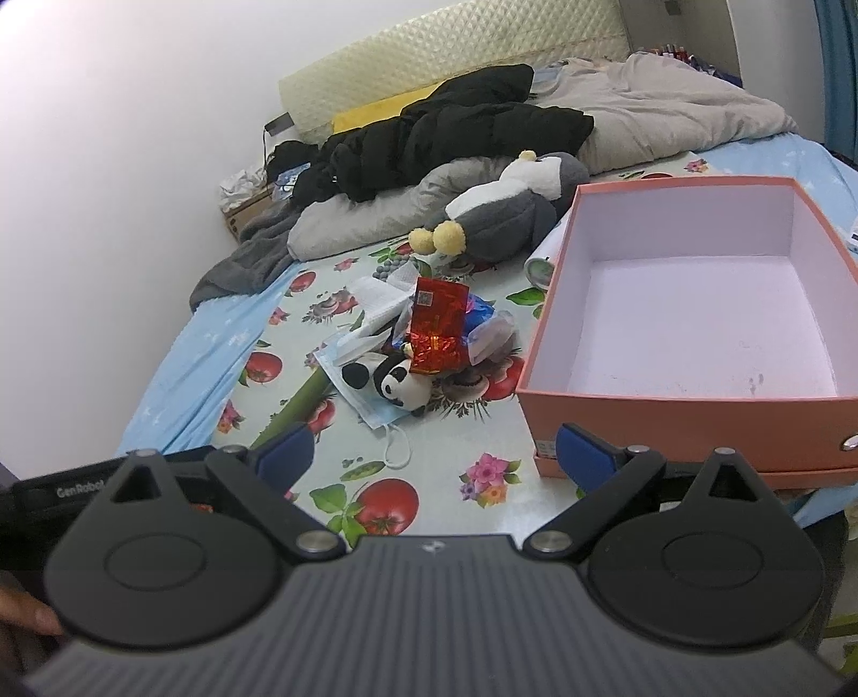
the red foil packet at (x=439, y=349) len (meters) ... 0.095
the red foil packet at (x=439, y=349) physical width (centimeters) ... 5.6
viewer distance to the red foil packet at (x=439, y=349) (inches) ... 16.0
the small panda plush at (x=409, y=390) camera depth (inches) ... 16.4
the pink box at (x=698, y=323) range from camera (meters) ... 0.375
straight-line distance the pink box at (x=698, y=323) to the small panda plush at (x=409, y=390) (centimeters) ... 33.1
